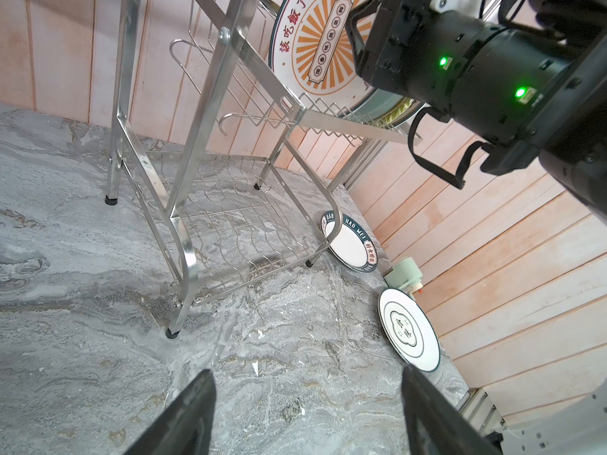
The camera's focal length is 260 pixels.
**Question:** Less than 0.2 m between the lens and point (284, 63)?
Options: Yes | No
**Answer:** No

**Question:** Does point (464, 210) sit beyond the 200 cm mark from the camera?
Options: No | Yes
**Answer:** No

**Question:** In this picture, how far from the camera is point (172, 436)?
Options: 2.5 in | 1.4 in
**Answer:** 2.5 in

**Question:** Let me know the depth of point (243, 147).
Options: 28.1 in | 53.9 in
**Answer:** 28.1 in

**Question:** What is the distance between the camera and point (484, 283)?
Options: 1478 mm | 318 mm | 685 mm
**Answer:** 685 mm

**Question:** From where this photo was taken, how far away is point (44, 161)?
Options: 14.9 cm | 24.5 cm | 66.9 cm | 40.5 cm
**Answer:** 40.5 cm

